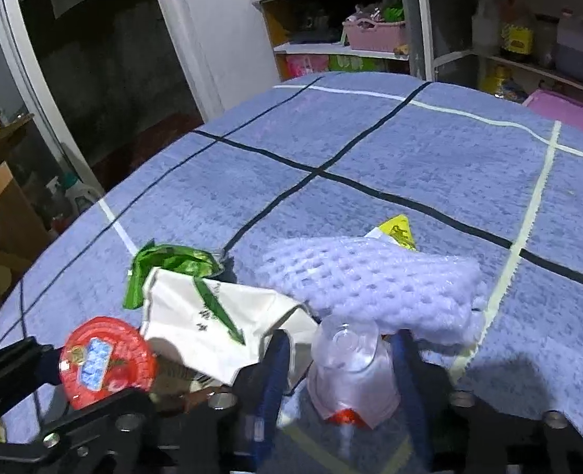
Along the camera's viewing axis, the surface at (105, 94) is 95.4 inches out.
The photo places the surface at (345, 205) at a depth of 8.9 inches.
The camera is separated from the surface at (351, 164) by 10.4 inches.
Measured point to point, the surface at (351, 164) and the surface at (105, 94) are 122.2 inches apart.
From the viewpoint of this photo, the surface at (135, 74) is 98.8 inches away.
